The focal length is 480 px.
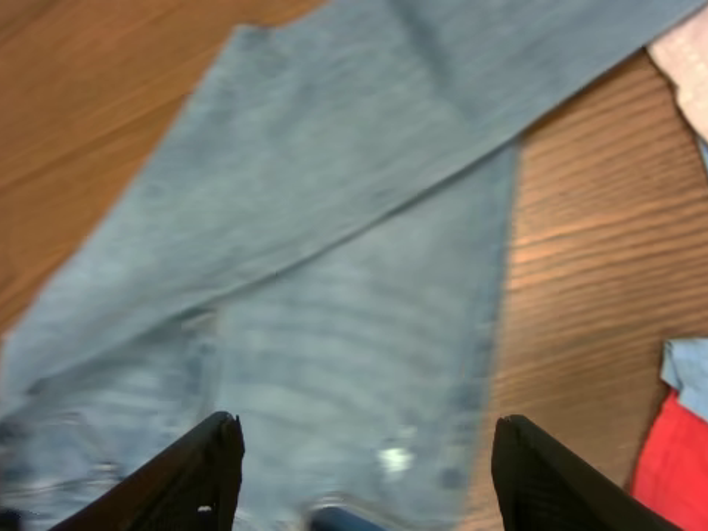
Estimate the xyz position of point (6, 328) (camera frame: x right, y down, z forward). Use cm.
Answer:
(-33.4, 6.0, 46.5)

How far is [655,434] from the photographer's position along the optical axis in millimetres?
290

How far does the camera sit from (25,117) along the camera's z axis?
479mm

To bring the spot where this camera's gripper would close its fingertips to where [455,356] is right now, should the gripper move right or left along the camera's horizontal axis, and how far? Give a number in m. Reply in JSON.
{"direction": "right", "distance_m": 0.069}

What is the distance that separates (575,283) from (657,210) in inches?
2.72

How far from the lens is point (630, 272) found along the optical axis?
304 mm

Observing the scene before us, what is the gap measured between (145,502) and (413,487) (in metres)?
0.312

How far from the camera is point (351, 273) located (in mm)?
363

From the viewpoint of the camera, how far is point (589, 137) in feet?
1.042

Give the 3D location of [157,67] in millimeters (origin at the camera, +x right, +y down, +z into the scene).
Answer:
(-178, -179, 434)

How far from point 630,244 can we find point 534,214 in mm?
63

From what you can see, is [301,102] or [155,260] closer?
[301,102]

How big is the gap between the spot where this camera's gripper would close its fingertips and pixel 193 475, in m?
0.035

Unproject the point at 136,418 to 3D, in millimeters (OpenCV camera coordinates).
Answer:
(-186, 130, 412)

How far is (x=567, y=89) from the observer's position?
0.324 meters

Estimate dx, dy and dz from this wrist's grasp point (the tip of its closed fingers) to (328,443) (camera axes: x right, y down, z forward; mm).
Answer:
(-21, 98, 263)

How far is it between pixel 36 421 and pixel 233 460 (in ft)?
1.488

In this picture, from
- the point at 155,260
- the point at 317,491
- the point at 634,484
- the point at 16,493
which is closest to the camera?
the point at 634,484

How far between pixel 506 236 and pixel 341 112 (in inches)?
6.28

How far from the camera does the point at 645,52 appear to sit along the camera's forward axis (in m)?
0.312

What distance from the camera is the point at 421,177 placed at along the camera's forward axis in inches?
13.84

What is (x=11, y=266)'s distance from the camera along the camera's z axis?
470 millimetres

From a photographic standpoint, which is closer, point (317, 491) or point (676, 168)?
point (676, 168)

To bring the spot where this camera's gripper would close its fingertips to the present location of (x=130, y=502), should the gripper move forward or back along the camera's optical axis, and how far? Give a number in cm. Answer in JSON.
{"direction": "back", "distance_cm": 3.5}

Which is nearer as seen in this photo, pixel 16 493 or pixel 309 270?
pixel 309 270

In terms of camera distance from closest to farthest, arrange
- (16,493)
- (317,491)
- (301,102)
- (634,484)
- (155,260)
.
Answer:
(634,484) < (317,491) < (301,102) < (155,260) < (16,493)

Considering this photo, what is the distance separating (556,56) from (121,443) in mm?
462
